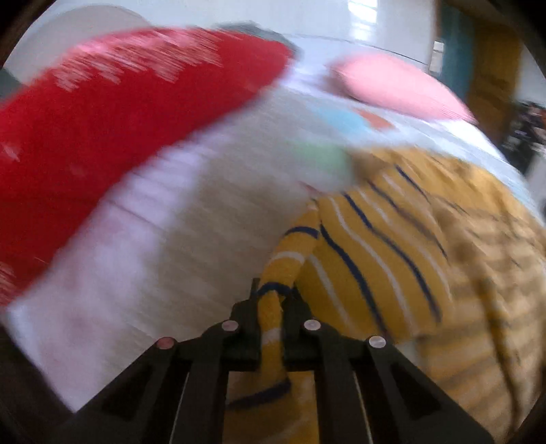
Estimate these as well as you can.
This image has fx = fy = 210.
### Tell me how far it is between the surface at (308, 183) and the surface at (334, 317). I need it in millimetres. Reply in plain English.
distance from the surface at (308, 183) to the surface at (334, 317) is roughly 150 millimetres

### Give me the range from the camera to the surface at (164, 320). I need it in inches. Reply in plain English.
The camera sees the surface at (164, 320) at a depth of 5.1 inches.

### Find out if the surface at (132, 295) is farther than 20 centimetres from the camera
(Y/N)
N

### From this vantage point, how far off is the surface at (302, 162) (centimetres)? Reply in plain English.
From where the picture was taken, the surface at (302, 162) is about 25.0 centimetres away.

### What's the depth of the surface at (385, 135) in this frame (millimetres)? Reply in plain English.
The distance from the camera to the surface at (385, 135) is 320 millimetres.

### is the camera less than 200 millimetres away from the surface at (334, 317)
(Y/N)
Y

